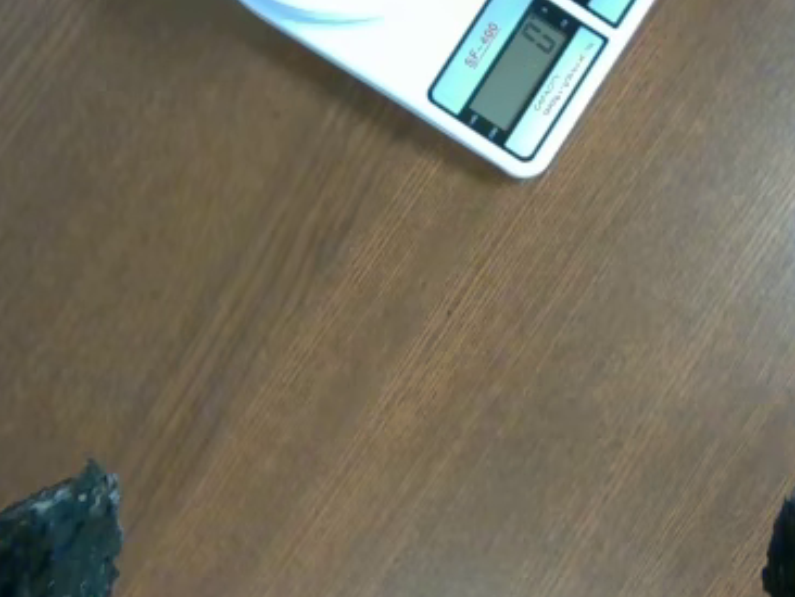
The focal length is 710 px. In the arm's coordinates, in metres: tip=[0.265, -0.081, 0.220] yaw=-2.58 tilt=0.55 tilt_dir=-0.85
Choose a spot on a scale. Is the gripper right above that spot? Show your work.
Scale: at (481, 22)
Spot straight below the gripper: (499, 390)
Gap right in the picture ≈ -0.008 m
Gap up in the picture ≈ 0.163 m
Picture right, in the arm's axes = (cos(yaw), sin(yaw)) = (cos(-2.58), sin(-2.58)) = (-0.846, -0.533)
Picture up, in the arm's axes = (-sin(yaw), cos(yaw)) = (0.533, -0.846)
Move = gap right × picture right + gap up × picture up = -0.008 × (-0.846, -0.533) + 0.163 × (0.533, -0.846) = (0.094, -0.134) m
New position = tip + move = (0.265, -0.081) + (0.094, -0.134) = (0.359, -0.215) m
Distance to move = √(0.094² + (-0.134)²) = 0.164 m
Lined up (within 0.02 m)? 0.164 ≥ 0.02, so no
